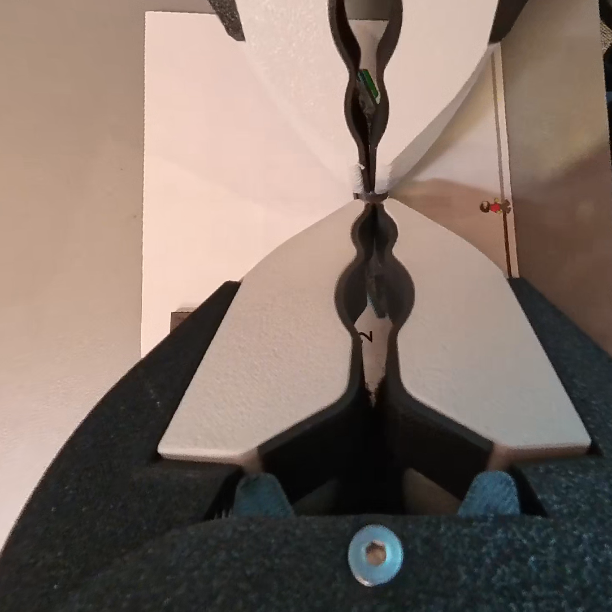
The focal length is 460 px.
Does the spot at (412, 494) appear closer to the camera than the spot at (389, 365) in this picture?
Answer: no
What's the front-to-back distance from the spot at (134, 407) to the spot at (369, 462), relative to the camera, in centimetres? Leave out the unit.
Answer: 7.4
How far off is the spot at (389, 365) from the spot at (134, 407), in centimetres? Leave out the unit.
Answer: 4.1
please estimate depth for the spot at (598, 97)
(Unit: centimetres) Leave out the unit.
Answer: 14.8
Please compute the straight-line distance between the spot at (598, 97) and the spot at (369, 462). (Unit: centimetres) Leave out the unit.
Answer: 15.6
How far into the scene is the spot at (546, 161), counting from the camera, in centimetres? Leave out the unit.
Answer: 15.0
